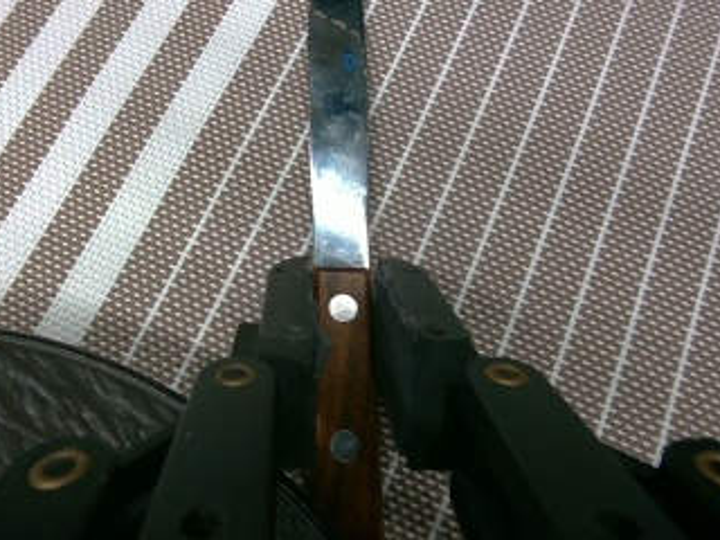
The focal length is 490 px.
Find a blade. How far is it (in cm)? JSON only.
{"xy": [338, 59], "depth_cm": 10.2}
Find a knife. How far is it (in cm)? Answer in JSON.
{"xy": [345, 491], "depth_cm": 7.9}
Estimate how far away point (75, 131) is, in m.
0.126
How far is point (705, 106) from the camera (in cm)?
12.4
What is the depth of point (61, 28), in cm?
13.5
